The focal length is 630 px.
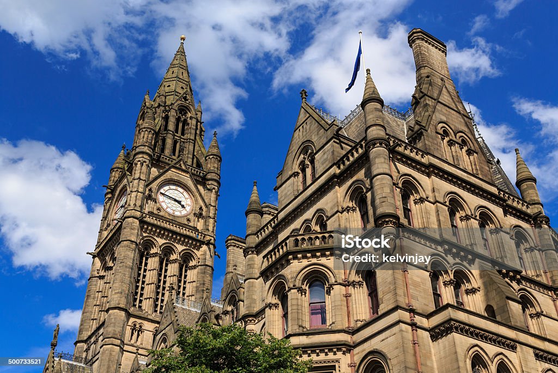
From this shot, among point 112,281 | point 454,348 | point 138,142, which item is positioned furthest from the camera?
point 138,142

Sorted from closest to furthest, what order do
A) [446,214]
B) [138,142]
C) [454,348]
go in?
[454,348], [446,214], [138,142]

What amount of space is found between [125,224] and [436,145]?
3427 cm

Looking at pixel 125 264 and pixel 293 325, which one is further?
pixel 125 264

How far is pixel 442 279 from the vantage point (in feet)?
86.6

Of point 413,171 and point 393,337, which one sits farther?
point 413,171

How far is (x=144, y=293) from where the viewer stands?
56.6m

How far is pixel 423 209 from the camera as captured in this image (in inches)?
1120

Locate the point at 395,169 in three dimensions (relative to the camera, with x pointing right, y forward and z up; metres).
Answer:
(5.35, 28.73, 0.80)

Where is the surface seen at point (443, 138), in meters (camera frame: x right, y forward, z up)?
(8.80, 33.62, 2.57)

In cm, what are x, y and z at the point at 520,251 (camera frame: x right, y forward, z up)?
(1265, 3291, -343)

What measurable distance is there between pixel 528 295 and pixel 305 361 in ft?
41.3

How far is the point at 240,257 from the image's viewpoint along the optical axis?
50219 mm

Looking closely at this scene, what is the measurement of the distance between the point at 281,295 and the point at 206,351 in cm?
524

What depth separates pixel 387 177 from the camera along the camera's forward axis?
89.1ft

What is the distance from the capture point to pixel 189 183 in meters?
66.4

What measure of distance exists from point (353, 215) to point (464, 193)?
5975 mm

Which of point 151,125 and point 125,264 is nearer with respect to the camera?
point 125,264

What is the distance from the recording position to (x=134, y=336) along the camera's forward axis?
52906 mm

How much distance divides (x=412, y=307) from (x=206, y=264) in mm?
39297

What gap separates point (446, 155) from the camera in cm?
3294

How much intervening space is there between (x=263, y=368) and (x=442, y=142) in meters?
16.5

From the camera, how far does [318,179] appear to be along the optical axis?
3212 centimetres
